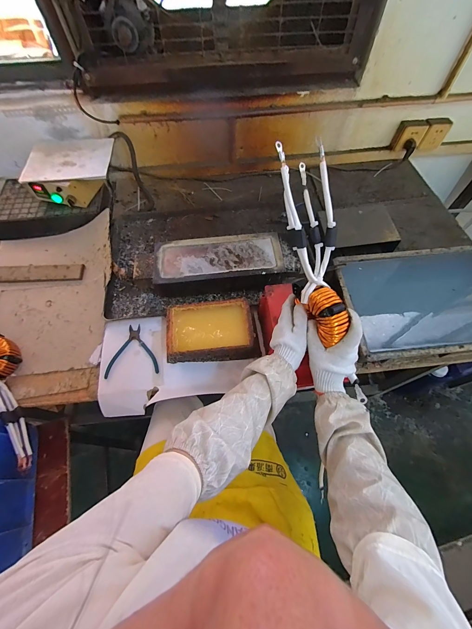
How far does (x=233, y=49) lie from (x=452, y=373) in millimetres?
1371

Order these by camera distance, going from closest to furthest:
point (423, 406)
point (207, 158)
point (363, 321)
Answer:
point (363, 321) → point (207, 158) → point (423, 406)

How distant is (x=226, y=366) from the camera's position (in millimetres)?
668

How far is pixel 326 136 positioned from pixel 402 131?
0.905ft

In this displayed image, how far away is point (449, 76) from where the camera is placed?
2.744 feet

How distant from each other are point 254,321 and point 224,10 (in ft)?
2.68

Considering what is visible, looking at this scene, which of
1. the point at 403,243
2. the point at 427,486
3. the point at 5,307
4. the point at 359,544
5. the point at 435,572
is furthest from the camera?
the point at 427,486

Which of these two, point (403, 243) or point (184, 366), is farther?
point (403, 243)

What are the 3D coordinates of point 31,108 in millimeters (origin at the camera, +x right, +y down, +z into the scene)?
(-633, -638, 824)

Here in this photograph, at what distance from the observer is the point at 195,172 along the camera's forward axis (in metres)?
1.00

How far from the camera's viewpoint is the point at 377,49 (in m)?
0.77

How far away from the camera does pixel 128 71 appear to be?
79.4 cm

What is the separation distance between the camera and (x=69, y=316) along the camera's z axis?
2.457ft

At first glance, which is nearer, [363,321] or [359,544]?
[359,544]

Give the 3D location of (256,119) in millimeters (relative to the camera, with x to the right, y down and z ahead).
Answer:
(69, -654, 889)

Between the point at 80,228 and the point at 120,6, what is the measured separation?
1.944 feet

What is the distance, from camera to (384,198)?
961 millimetres

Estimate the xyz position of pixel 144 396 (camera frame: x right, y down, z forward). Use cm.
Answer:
(-21.4, 19.2, 62.2)

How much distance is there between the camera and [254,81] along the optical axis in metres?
0.80

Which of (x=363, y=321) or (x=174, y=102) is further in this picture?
(x=174, y=102)

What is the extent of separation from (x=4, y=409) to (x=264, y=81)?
1135 millimetres

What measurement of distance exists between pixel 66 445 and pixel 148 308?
0.41 m

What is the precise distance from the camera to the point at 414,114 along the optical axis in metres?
0.92
